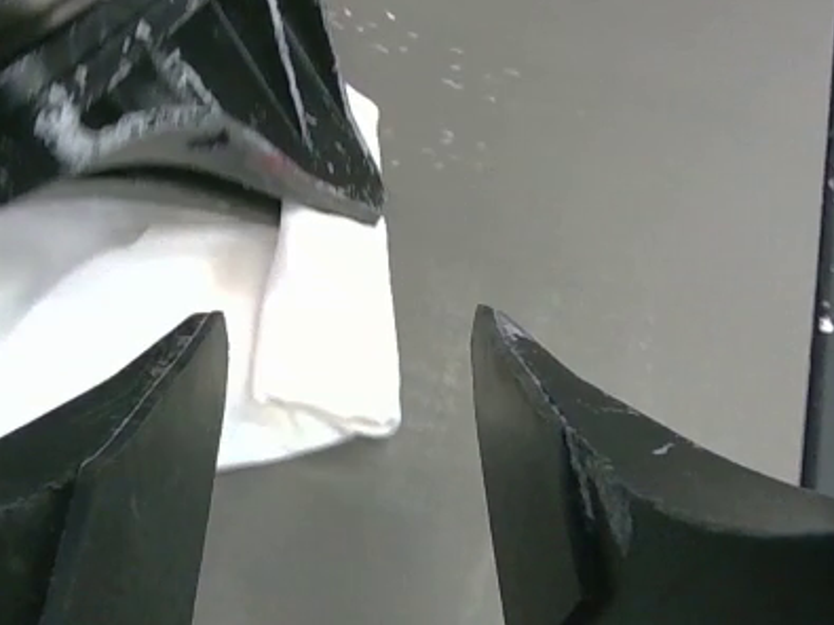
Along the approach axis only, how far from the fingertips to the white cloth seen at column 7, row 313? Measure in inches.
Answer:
roughly 1.6 inches
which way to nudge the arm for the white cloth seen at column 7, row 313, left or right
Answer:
left
